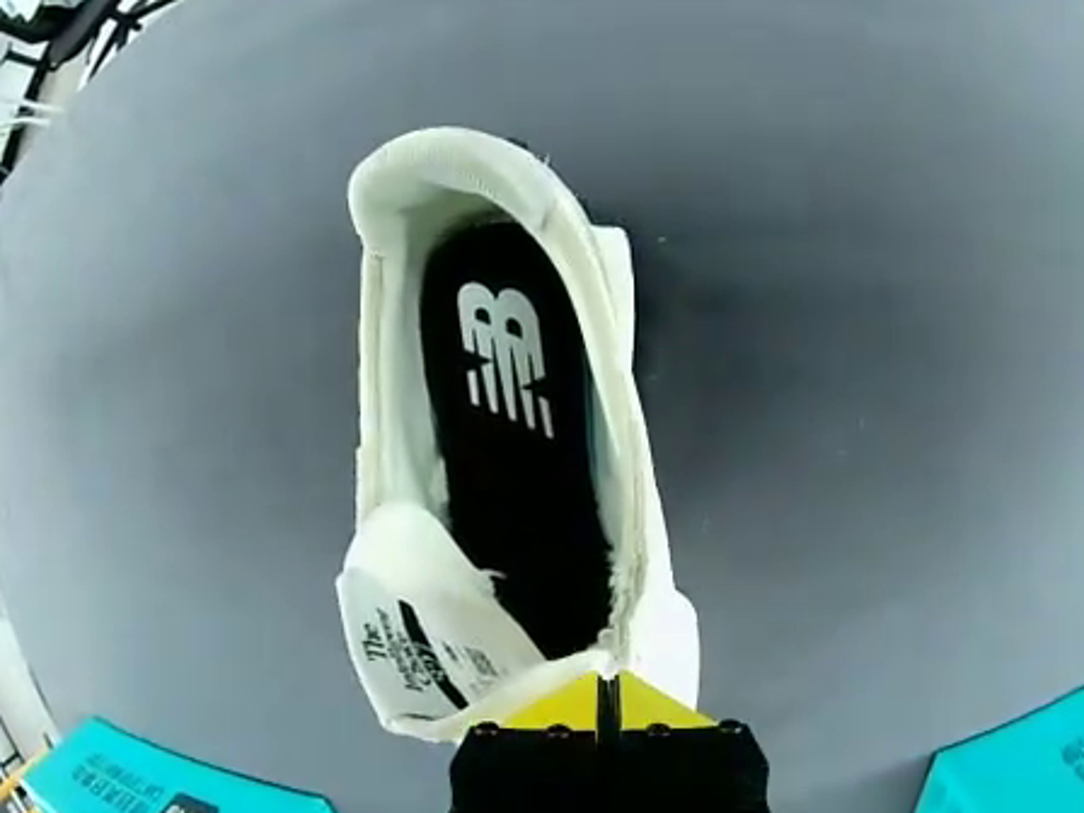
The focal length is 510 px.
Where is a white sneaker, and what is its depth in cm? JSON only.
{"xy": [509, 574], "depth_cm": 19.3}
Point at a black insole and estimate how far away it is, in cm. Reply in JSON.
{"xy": [504, 356], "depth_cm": 17.7}
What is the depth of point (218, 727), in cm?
26.2
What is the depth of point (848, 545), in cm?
22.7
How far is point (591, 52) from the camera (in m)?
0.186
